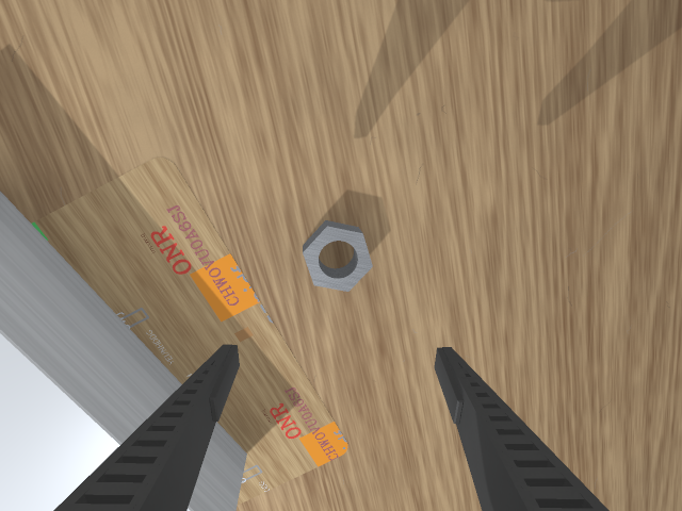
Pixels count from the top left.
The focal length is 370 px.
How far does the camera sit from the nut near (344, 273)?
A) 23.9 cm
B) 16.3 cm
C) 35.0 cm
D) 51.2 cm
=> A
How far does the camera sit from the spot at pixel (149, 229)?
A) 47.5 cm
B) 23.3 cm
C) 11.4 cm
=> B
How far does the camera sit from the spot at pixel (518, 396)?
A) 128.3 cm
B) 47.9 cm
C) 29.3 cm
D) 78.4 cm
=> C
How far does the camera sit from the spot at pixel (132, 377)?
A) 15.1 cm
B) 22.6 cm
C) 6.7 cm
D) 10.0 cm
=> B
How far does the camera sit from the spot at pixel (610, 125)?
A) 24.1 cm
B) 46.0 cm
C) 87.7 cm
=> A
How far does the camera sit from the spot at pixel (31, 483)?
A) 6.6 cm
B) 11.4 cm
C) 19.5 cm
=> C
